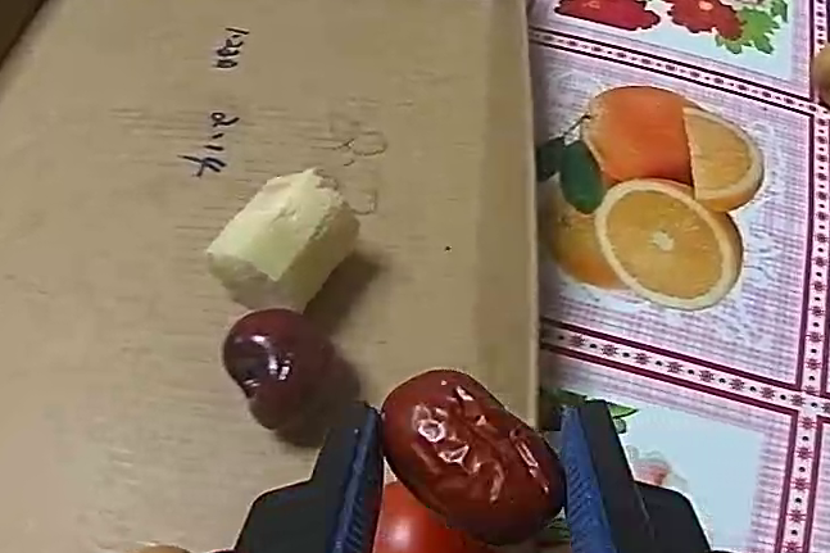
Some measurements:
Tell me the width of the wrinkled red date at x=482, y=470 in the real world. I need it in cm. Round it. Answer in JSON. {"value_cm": 2}
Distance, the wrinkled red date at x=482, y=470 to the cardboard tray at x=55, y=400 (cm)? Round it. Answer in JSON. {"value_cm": 14}
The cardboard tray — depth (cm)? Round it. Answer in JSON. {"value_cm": 19}
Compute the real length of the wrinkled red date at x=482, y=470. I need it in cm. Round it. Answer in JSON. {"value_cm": 3}
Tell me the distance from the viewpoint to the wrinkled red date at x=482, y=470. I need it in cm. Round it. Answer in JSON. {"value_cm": 11}
